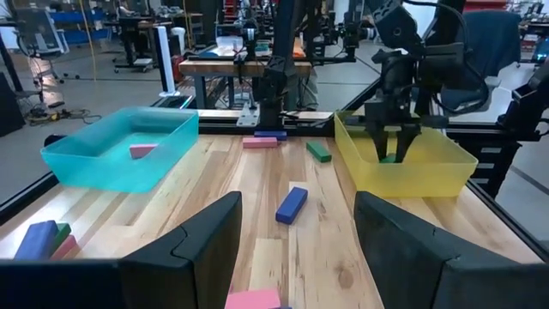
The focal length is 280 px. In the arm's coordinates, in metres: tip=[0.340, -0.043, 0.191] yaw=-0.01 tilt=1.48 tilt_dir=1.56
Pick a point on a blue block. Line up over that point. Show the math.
Blue block: at (294, 201)
Where the gripper would land: below the image
Gap right in the image ≈ 0.018 m
Gap up in the image ≈ 0.263 m
Image right, in the arm's axes = (cos(yaw), sin(yaw)) = (cos(-0.01), sin(-0.01)) = (1.000, -0.010)
Image up, in the arm's axes = (-sin(yaw), cos(yaw)) = (0.010, 1.000)
Move = gap right * image right + gap up * image up = 0.018 * (1.000, -0.010) + 0.263 * (0.010, 1.000) = (0.021, 0.263) m
Goal = tip + move = (0.340, -0.043) + (0.021, 0.263) = (0.361, 0.220) m
Length of the move = sqrt(0.021^2 + 0.263^2) = 0.264 m
Lined up to begin with (within 0.02 m)? 0.264 >= 0.02, so no
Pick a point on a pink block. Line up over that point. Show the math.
Pink block: at (69, 243)
Where the gripper would land: below the image
Gap right in the image ≈ -0.272 m
Gap up in the image ≈ 0.177 m
Image right, in the arm's axes = (cos(yaw), sin(yaw)) = (cos(-0.01), sin(-0.01)) = (1.000, -0.010)
Image up, in the arm's axes = (-sin(yaw), cos(yaw)) = (0.010, 1.000)
Move = gap right * image right + gap up * image up = -0.272 * (1.000, -0.010) + 0.177 * (0.010, 1.000) = (-0.270, 0.180) m
Goal = tip + move = (0.340, -0.043) + (-0.270, 0.180) = (0.070, 0.137) m
Length of the move = sqrt((-0.270)^2 + 0.180^2) = 0.324 m
Lined up to begin with (within 0.02 m)? 0.324 >= 0.02, so no
